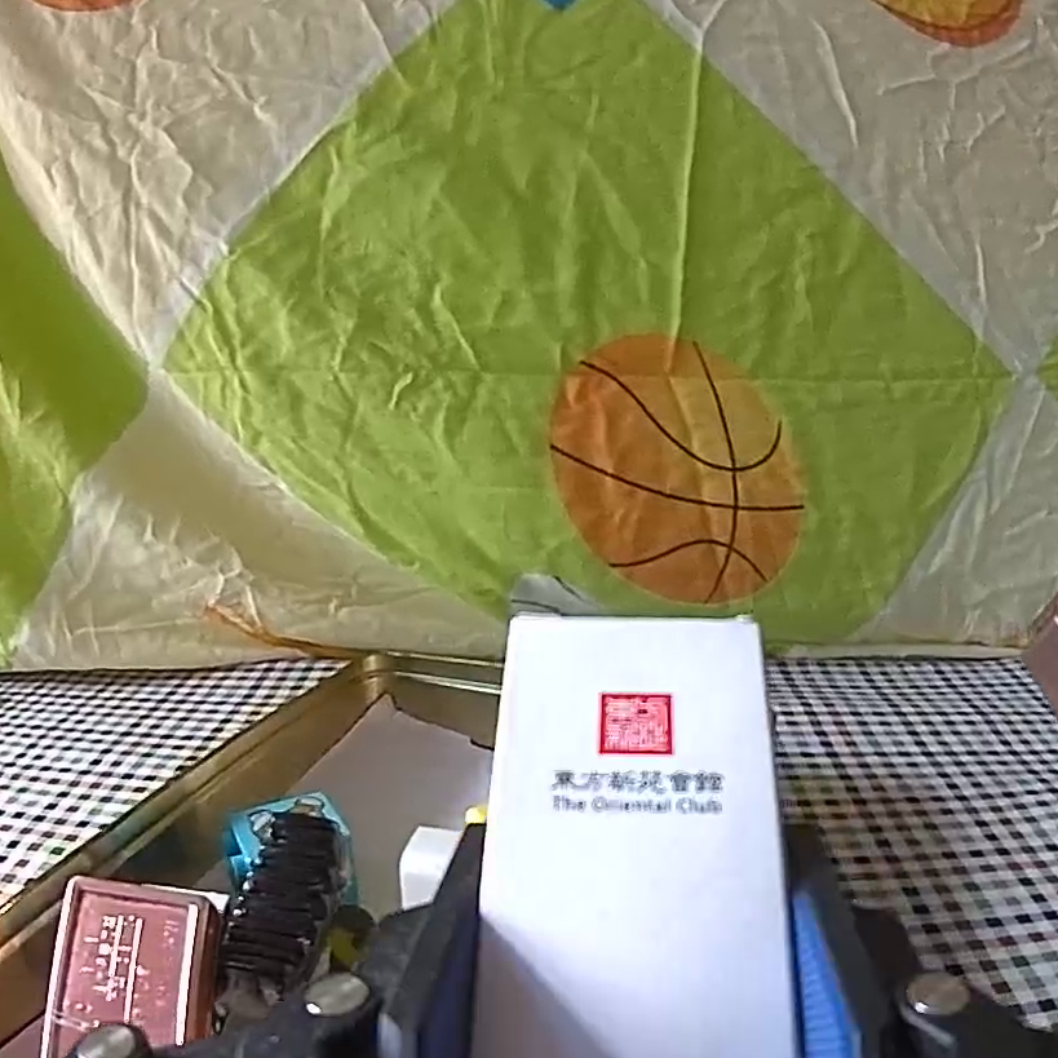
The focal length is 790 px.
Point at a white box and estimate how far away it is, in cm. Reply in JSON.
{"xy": [634, 1001], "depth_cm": 8.9}
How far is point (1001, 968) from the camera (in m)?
0.24
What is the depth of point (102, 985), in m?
0.15
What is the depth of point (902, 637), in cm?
52.0
